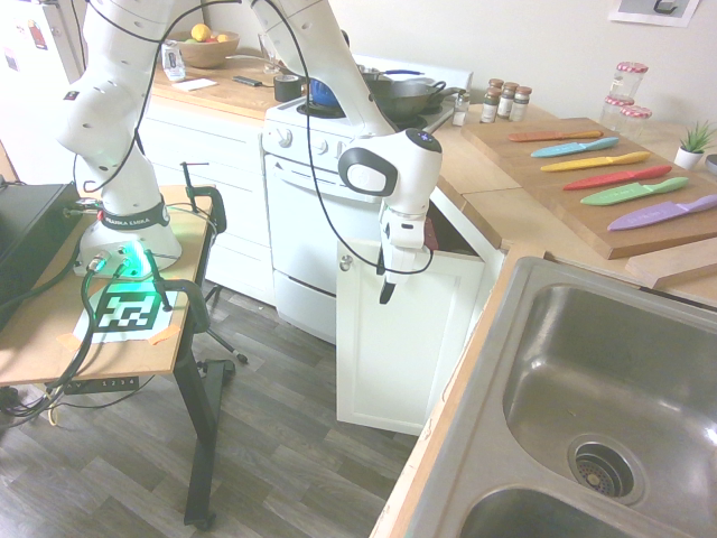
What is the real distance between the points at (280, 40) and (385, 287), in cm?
47.4
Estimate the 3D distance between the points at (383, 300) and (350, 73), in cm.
44.0
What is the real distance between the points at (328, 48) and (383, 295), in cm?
46.5
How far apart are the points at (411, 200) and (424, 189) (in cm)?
2.8
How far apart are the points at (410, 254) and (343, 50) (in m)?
0.355
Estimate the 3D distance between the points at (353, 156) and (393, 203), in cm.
11.3
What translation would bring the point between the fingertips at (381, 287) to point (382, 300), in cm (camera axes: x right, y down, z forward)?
0.0, 2.6, -4.0
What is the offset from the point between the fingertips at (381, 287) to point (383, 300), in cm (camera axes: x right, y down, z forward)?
0.3, 2.6, -4.0
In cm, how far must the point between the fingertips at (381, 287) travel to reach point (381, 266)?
4.9
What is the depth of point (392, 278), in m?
0.812
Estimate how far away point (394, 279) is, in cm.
81.3
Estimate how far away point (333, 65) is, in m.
0.706
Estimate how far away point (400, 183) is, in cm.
76.1
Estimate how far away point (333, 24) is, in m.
0.664
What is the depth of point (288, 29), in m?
0.639
